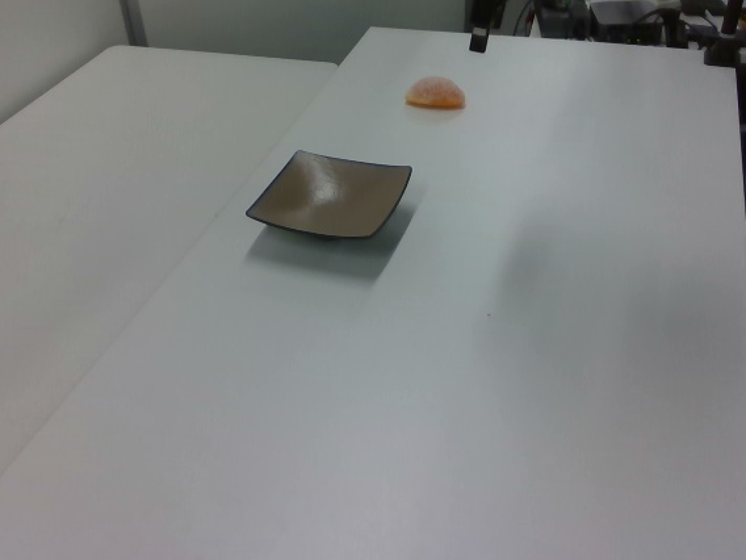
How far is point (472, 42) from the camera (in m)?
1.063
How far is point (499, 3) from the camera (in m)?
1.030
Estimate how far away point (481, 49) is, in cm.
105.7
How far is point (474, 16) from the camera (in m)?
1.017
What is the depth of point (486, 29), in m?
1.045
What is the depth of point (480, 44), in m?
1.053
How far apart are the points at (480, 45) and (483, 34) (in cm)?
1.5
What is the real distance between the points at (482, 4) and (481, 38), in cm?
5.3
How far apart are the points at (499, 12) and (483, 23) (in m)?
0.120
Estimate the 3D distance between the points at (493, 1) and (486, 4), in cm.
0.9
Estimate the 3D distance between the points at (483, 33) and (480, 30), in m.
0.009
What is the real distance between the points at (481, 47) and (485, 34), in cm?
1.7
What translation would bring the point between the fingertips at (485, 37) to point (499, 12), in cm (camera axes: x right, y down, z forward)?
2.4, -3.9, 1.7
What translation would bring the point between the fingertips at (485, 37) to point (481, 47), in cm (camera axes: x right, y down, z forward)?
-1.5, 2.6, -4.8
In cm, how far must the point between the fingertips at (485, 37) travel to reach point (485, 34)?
5.7
